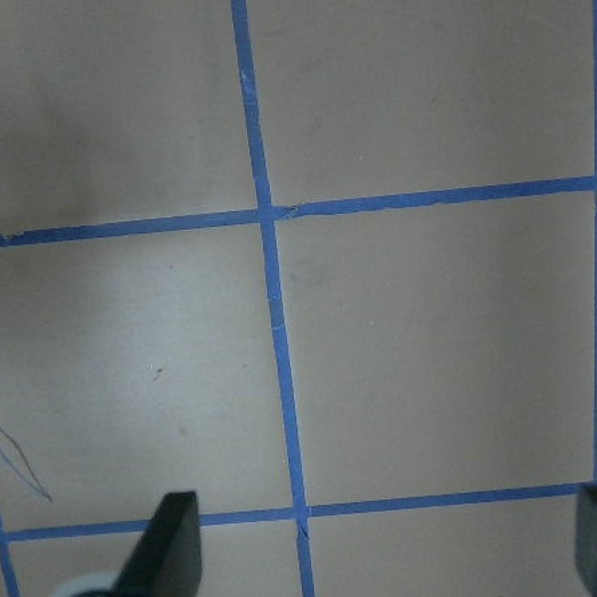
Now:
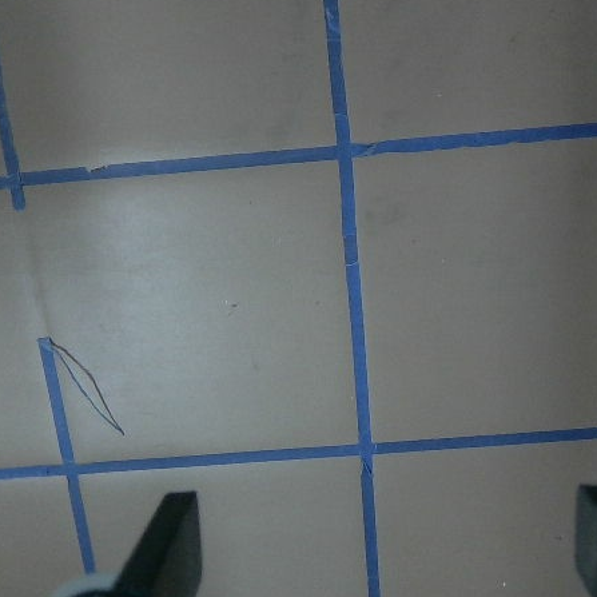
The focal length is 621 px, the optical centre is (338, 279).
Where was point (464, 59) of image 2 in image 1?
[384, 120]
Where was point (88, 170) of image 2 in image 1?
[4, 236]
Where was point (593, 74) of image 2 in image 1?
[517, 133]
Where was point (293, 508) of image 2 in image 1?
[228, 572]
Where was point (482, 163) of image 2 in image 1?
[408, 224]
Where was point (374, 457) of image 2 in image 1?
[309, 520]
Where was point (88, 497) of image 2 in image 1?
[19, 564]
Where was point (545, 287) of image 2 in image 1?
[477, 348]
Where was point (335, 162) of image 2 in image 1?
[257, 225]
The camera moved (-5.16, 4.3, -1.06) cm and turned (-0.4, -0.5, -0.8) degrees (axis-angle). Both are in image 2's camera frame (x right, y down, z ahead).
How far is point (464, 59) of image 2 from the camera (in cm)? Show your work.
Same point in image 1: (384, 120)
Lens distortion: small
With the camera's turn undone = (384, 120) rotated by (0.4, 0.5, 0.8) degrees = (392, 116)
Disparity in x = 392 − 464 = -72 px
Pixels from centre = 392 − 338 = 54 px
Depth = (focal length × move right − pixels from centre × move ahead) / disparity = (621 × (-5.16) − 54 × (-1.06)) / (-72) = (-3204.36 − (-57.24)) / (-72) = -3147.12 / (-72) = 43.7 cm
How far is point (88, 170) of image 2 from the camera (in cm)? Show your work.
Same point in image 1: (4, 236)
Lens distortion: small
With the camera's turn undone = (4, 236) rotated by (0.4, 0.5, 0.8) degrees = (11, 227)
Disparity in x = 11 − 88 = -77 px
Pixels from centre = 11 − 338 = -327 px
Depth = (focal length × move right − pixels from centre × move ahead) / disparity = (621 × (-5.16) − (-327) × (-1.06)) / (-77) = (-3204.36 − 346.62) / (-77) = -3550.98 / (-77) = 46.1 cm
